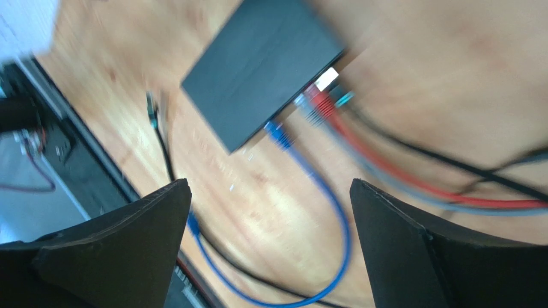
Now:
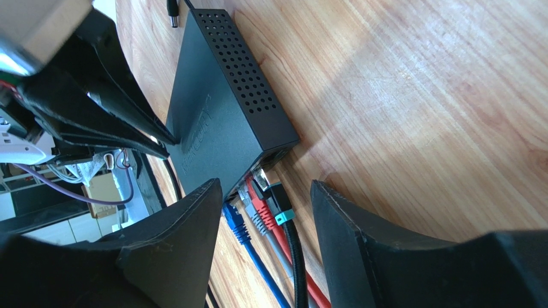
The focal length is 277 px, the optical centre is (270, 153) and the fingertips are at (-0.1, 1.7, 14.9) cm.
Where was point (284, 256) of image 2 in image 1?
[344, 136]
